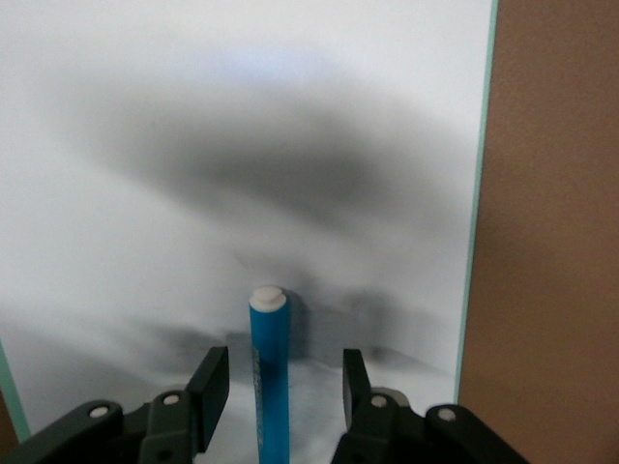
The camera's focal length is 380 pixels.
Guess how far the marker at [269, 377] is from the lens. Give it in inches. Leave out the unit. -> 6.3
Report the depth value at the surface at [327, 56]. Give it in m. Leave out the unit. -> 0.135
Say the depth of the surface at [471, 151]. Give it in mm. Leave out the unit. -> 145
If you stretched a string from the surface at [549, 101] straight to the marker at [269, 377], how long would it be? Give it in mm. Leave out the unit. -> 158
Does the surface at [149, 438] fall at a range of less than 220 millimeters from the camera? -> Yes.
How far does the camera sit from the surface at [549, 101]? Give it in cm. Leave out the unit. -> 14.1
